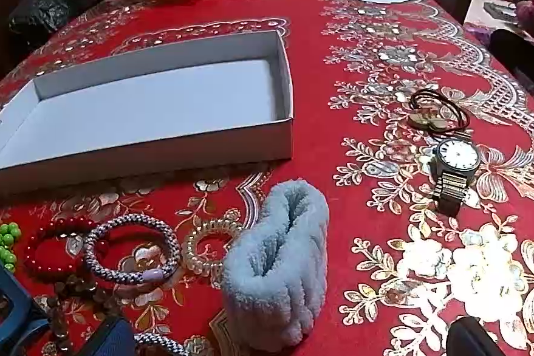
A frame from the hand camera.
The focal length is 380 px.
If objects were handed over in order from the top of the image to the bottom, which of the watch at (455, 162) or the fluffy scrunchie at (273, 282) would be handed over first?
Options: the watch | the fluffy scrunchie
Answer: the watch
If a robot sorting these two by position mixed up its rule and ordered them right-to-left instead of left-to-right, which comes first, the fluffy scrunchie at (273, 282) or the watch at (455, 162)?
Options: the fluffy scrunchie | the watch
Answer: the watch
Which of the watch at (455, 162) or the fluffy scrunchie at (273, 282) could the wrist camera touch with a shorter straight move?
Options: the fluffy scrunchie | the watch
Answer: the fluffy scrunchie
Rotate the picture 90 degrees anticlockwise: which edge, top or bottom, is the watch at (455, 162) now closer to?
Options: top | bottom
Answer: top
